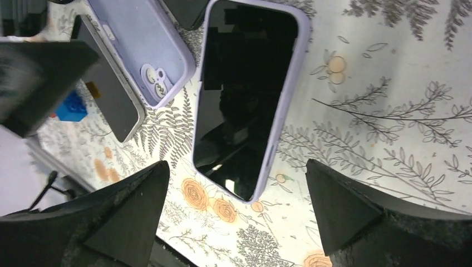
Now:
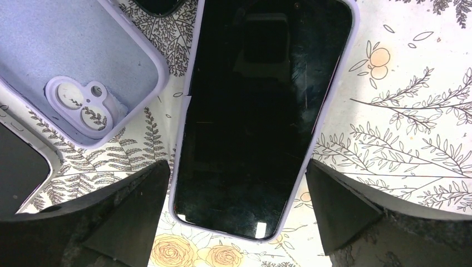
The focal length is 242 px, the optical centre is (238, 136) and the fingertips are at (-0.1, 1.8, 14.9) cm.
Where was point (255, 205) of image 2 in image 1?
[240, 170]
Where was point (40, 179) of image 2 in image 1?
[134, 123]
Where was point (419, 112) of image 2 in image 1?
[379, 121]
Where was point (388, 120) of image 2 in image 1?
[348, 123]
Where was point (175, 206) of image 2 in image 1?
[194, 160]
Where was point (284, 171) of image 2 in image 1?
[258, 147]
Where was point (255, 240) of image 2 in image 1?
[242, 201]
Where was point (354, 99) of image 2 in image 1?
[315, 99]
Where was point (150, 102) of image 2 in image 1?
[183, 83]
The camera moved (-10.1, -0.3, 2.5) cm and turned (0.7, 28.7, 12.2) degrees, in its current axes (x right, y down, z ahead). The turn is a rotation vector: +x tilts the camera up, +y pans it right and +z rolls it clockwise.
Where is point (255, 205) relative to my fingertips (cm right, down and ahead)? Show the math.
Match in image 1: (240, 170)
Lens distortion: small
Corrected for the turn = (240, 170) rotated by (-0.7, -28.7, -12.2) degrees = (118, 190)
Disparity in x = 118 - 255 = -137 px
Pixels from centre = 118 - 238 = -120 px
Depth = (focal length * move right - pixels from centre * move ahead) / disparity = (242 * (-10.1) - (-120) * 2.5) / (-137) = (-2444.2 - (-300)) / (-137) = -2144.2 / (-137) = 15.7 cm
Right of the camera = (x - centre x) * depth / focal length = (255 - 238) * 15.7 / 242 = 1.1 cm
Down from the camera = (y - centre y) * depth / focal length = (205 - 136) * 15.7 / 242 = 4.5 cm
From the fingertips = (right, down, depth) - fingertips = (1.1, 4.5, 15.7) - (-0.1, 1.8, 14.9) = (1.2, 2.7, 0.8) cm
Between the fingers? no
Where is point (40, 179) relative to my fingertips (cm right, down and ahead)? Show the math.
Match in image 1: (134, 123)
Lens distortion: small
Corrected for the turn = (134, 123) rotated by (-0.7, -28.7, -12.2) degrees = (-70, 171)
Disparity in x = -70 - 40 = -110 px
Pixels from centre = -70 - 238 = -308 px
Depth = (focal length * move right - pixels from centre * move ahead) / disparity = (242 * (-10.1) - (-308) * 2.5) / (-110) = (-2444.2 - (-770)) / (-110) = -1674.2 / (-110) = 15.2 cm
Right of the camera ~ -12.6 cm
Down from the camera ~ 2.8 cm
From the fingertips = (right, down, depth) - fingertips = (-12.6, 2.8, 15.2) - (-0.1, 1.8, 14.9) = (-12.5, 1.0, 0.3) cm
Between the fingers? no
